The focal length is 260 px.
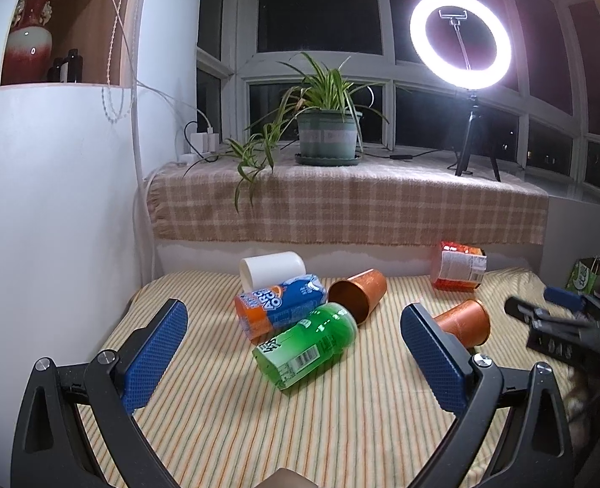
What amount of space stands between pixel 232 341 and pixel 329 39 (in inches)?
47.91

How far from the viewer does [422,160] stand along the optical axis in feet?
2.254

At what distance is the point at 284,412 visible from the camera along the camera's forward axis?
9.35 inches

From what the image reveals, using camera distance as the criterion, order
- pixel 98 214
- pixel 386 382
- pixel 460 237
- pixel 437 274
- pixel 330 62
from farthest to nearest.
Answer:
pixel 330 62 > pixel 460 237 > pixel 437 274 > pixel 98 214 > pixel 386 382

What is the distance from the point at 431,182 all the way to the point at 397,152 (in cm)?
71.2

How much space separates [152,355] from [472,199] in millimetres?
542

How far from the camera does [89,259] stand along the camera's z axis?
0.324 metres

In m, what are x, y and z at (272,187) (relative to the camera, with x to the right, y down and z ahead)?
(-0.047, -0.097, 0.445)

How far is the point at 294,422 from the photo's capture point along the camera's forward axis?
0.225 metres

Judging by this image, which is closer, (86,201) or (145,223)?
(86,201)

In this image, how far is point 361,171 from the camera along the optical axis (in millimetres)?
446

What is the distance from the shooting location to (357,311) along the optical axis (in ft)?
1.247

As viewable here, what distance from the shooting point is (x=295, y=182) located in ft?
1.443

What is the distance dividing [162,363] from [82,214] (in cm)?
37.9

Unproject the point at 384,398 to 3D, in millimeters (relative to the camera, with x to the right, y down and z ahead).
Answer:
(96, 176, 247)

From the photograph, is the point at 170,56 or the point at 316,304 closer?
the point at 316,304

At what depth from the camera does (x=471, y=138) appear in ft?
1.485

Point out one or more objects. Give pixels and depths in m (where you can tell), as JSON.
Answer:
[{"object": "plant", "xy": [326, 132], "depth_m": 0.489}, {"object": "green can", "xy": [306, 349], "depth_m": 0.263}, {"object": "white roll", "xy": [272, 268], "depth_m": 0.405}, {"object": "ring light", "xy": [461, 41]}, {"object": "blue-orange can", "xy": [280, 304], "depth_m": 0.335}]
